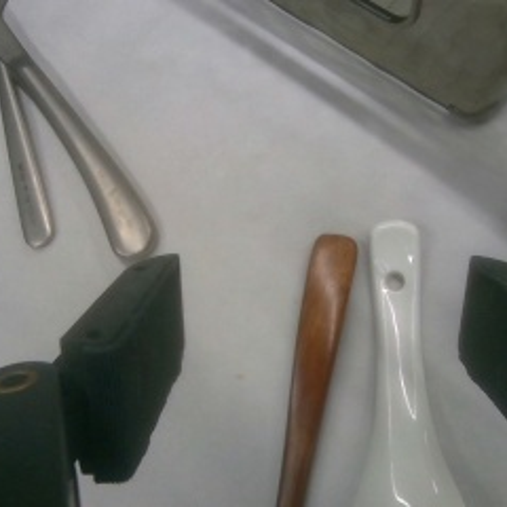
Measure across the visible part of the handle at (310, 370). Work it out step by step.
True span ≈ 1.3 cm
Edge pixels: (294, 367), (331, 375)
Apparent span = sqrt((331 - 294)^2 + (375 - 367)^2) = 38 px
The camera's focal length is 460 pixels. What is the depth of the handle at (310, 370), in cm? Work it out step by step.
Depth = focal length * true span / apparent span = 460 * 1.3 / 38 = 15.7 cm
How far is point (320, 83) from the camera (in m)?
0.186
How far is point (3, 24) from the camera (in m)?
0.213
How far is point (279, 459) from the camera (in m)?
0.155
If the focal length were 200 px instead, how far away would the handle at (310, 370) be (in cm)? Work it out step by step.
Depth = focal length * true span / apparent span = 200 * 1.3 / 38 = 6.8 cm
